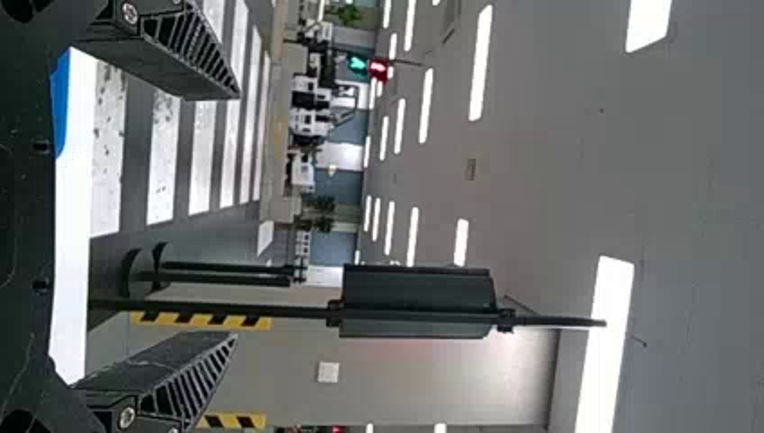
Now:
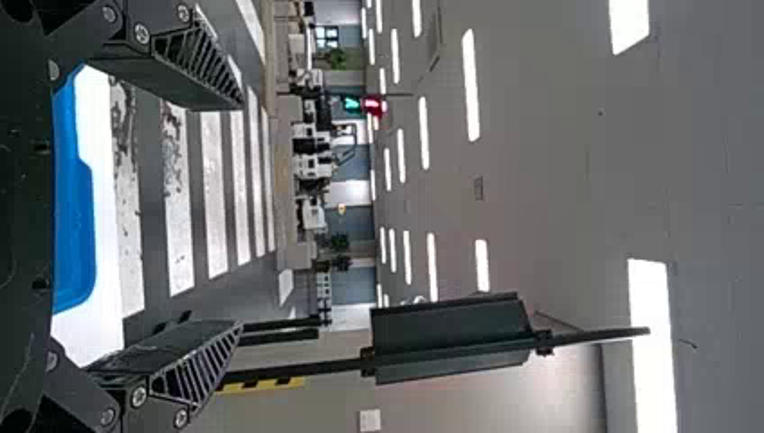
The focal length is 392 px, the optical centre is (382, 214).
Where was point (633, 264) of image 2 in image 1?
[603, 261]
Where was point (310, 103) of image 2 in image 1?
[316, 57]
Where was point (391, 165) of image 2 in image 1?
[388, 134]
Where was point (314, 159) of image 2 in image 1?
[311, 116]
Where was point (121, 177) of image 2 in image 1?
[108, 92]
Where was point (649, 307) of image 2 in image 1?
[611, 303]
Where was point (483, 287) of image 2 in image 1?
[458, 263]
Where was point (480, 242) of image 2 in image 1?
[462, 222]
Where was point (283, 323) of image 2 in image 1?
[258, 269]
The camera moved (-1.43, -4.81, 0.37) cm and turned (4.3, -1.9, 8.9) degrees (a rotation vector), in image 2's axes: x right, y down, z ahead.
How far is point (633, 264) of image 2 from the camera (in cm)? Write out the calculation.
Same point in image 1: (603, 261)
Lens distortion: small
With the camera's turn undone = (603, 261) rotated by (-4.3, 1.9, -8.9) degrees = (630, 255)
Parallax in y = 255 - 264 = -9 px, too small to triangulate
Estimated depth ~ 213.3 cm
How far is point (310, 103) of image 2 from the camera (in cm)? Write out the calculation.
Same point in image 1: (316, 57)
Lens distortion: small
With the camera's turn undone = (316, 57) rotated by (-4.3, 1.9, -8.9) degrees = (310, 101)
Parallax in y = 101 - 103 = -2 px, too small to triangulate
Estimated depth ~ 823.3 cm
